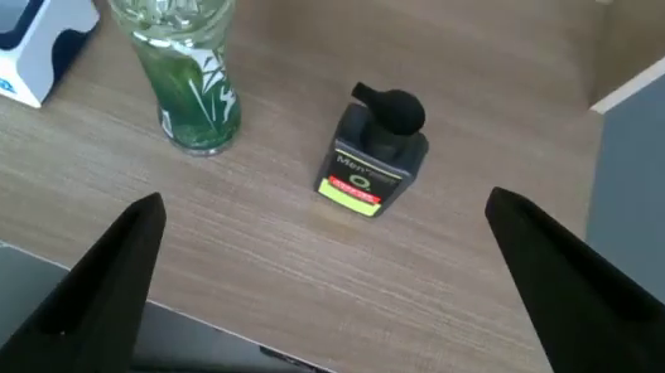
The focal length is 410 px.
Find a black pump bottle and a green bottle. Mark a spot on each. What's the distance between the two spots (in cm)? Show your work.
Black pump bottle: at (375, 150), depth ≈ 29.8 cm
Green bottle: at (188, 69), depth ≈ 26.5 cm
Difference in the image plane ≈ 13.5 cm
Depth difference = 29.8 - 26.5 = 3.3 cm
Total distance = √(difference in the image plane² + depth difference²) = √(13.5² + 3.3²) = 13.9 cm
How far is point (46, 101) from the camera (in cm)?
37.2
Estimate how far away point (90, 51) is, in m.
0.391
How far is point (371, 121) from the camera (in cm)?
28.5
